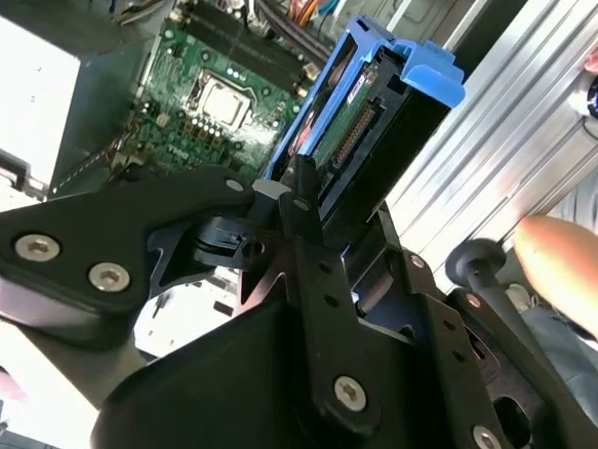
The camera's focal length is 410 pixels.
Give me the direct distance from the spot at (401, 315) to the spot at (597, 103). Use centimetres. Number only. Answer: 45.6
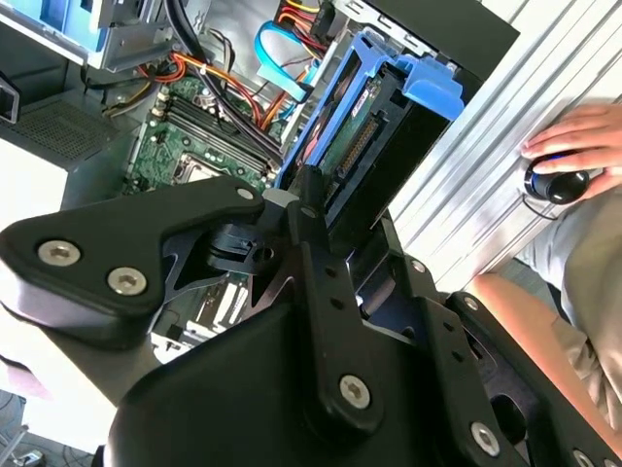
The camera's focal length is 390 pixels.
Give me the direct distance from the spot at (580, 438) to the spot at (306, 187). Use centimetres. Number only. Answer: 10.3
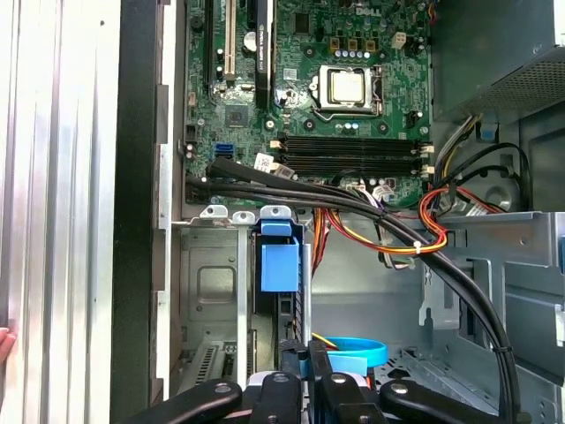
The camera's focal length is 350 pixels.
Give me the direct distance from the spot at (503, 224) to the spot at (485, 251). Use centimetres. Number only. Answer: 2.9
